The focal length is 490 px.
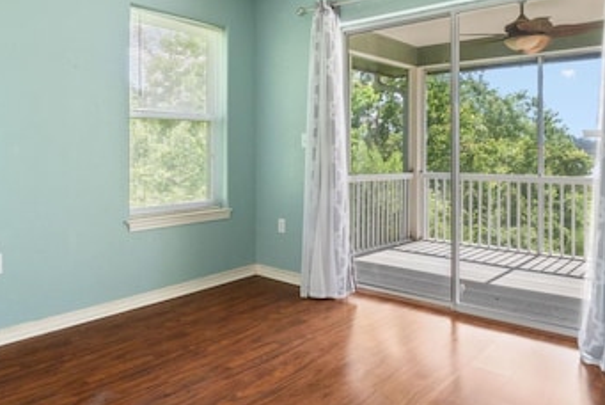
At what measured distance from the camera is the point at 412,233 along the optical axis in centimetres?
558

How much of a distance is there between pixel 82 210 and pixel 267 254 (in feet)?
5.61

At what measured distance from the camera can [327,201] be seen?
377 centimetres

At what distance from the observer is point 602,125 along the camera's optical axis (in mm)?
2608

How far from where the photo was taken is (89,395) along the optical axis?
7.55ft

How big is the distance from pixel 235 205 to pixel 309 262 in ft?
2.80

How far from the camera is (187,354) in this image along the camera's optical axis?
9.08 ft

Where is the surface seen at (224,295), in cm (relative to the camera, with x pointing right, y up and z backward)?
(-61, -69, -382)

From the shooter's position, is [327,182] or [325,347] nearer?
[325,347]

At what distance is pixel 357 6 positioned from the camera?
366cm

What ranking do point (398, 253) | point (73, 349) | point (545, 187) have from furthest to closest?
point (398, 253)
point (545, 187)
point (73, 349)

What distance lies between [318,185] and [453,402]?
6.09 feet

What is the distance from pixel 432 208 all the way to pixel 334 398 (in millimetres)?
3404

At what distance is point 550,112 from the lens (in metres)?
3.42

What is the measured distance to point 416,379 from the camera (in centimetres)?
254

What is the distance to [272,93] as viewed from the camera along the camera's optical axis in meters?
4.20

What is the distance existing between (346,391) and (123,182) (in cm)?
201

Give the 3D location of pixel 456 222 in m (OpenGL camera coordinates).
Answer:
(1.05, -0.12, -3.49)

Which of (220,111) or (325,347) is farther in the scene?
(220,111)

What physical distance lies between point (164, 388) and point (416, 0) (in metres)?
2.88

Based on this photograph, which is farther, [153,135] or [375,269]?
[375,269]

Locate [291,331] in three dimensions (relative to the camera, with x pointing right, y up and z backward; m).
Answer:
(-0.08, -0.78, -3.13)

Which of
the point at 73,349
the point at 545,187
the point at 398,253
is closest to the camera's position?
the point at 73,349
